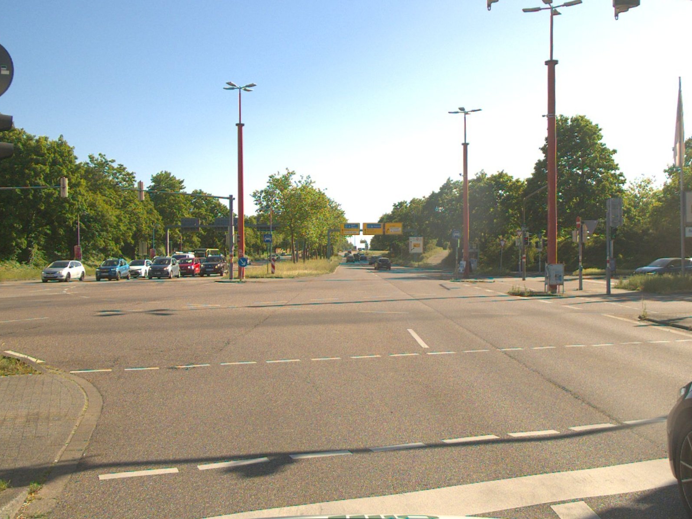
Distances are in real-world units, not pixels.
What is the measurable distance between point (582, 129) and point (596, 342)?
57413 millimetres

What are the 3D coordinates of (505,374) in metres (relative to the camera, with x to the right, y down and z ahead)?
(2.19, 1.51, 9.59)

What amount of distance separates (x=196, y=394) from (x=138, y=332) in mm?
6731

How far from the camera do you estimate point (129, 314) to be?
18.7 m

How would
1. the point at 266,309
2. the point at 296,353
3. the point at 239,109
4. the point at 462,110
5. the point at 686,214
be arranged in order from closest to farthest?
the point at 296,353 < the point at 266,309 < the point at 686,214 < the point at 239,109 < the point at 462,110

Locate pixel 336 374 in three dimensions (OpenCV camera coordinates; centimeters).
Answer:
(-13, 151, 961)

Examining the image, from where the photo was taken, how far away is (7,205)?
63.6m

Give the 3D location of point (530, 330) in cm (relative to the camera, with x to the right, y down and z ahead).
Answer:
(402, 147, 1528)

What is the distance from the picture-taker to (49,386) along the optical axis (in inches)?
341

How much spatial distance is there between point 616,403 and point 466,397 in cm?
163

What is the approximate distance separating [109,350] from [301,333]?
3.94 meters

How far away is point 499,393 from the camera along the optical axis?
8.25 metres

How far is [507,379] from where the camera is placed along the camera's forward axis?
9.19 metres

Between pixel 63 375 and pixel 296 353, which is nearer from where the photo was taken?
pixel 63 375

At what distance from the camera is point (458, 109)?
177 feet

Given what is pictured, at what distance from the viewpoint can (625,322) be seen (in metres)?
17.0

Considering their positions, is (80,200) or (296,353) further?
(80,200)

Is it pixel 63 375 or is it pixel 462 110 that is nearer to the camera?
pixel 63 375

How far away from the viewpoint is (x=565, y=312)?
19979 millimetres

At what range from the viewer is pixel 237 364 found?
10.4 metres

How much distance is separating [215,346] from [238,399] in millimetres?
4557

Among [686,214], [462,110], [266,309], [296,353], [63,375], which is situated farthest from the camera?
[462,110]

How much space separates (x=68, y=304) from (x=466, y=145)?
125 feet
